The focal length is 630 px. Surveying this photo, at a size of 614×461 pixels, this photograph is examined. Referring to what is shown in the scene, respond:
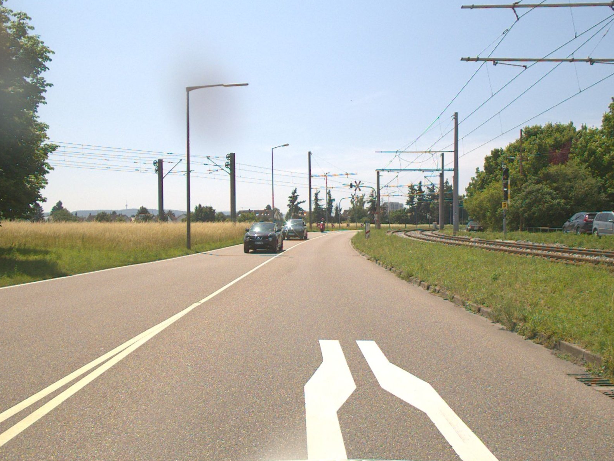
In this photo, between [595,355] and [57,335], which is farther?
[57,335]

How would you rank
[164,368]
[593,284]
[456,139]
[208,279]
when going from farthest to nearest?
[456,139], [208,279], [593,284], [164,368]

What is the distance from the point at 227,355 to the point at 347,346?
157 cm

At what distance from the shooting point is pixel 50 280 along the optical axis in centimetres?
1720

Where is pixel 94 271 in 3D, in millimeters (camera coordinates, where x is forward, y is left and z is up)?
(20700, 6977, -1274)

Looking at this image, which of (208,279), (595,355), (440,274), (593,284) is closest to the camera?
(595,355)

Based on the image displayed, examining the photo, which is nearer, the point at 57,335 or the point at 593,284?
the point at 57,335

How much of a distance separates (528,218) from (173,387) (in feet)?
210

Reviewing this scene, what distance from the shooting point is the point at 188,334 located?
29.6ft

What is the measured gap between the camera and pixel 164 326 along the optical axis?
32.1 feet

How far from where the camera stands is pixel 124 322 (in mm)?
10123

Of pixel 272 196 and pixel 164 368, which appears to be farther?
pixel 272 196

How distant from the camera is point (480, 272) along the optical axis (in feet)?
47.7

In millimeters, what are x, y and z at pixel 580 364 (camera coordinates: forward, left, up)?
(7470, -3285, -1537)

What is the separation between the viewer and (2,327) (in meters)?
9.64

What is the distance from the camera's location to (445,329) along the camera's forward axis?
32.0ft

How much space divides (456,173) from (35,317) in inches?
2062

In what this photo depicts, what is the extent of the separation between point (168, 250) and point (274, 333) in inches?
894

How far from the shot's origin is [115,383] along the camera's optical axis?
247 inches

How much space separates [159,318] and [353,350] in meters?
3.96

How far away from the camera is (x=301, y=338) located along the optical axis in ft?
28.7

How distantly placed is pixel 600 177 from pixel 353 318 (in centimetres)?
5605

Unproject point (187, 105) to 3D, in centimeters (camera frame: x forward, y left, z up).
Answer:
(3460, 655, 656)
